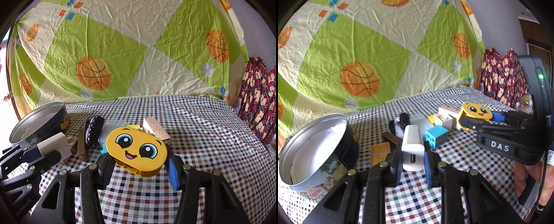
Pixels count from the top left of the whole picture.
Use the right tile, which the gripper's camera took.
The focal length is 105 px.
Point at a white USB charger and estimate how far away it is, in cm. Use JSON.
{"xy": [412, 152], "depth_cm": 9.7}
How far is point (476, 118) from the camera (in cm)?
13.7
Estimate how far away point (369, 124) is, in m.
0.322
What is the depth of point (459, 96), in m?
0.454
